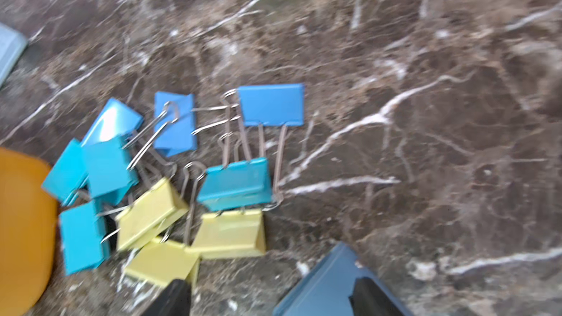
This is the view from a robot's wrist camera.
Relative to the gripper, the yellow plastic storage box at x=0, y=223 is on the left.
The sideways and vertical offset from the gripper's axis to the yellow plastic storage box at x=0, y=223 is 22 centimetres to the left and 4 centimetres down.
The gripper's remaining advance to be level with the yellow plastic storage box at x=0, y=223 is 9 centimetres.
